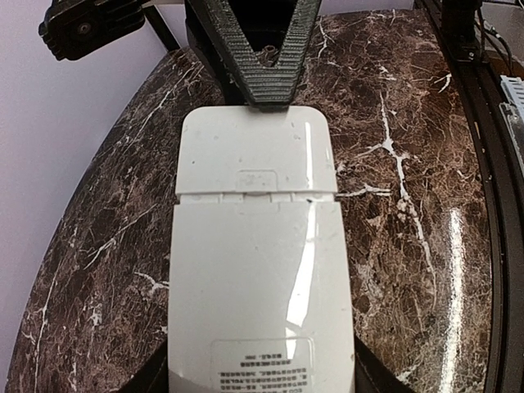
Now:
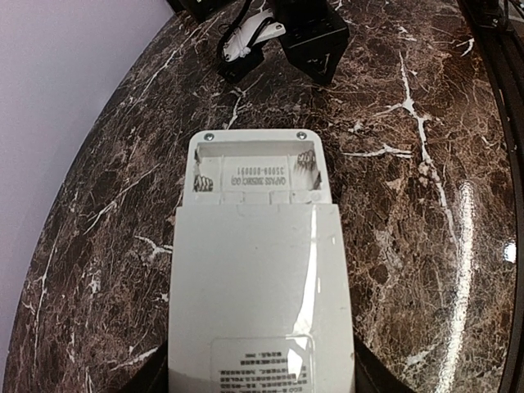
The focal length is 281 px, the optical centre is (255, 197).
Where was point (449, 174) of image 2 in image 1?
[426, 209]
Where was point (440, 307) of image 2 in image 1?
[420, 331]
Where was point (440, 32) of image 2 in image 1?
[418, 69]
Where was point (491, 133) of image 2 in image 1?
[466, 166]
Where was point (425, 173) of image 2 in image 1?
[403, 209]
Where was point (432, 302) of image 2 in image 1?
[412, 327]
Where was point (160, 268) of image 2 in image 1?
[160, 302]
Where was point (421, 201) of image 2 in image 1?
[399, 235]
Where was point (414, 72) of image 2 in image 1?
[394, 112]
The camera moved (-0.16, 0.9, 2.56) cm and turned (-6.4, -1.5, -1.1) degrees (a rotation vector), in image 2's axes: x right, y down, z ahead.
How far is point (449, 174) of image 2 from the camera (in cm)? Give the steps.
Match in image 1: (426, 209)
Lens distortion: too large to triangulate
Estimated depth ≈ 22.1 cm
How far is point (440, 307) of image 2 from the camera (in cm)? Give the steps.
Match in image 1: (420, 331)
Lens distortion: too large to triangulate
Estimated depth ≈ 17.9 cm
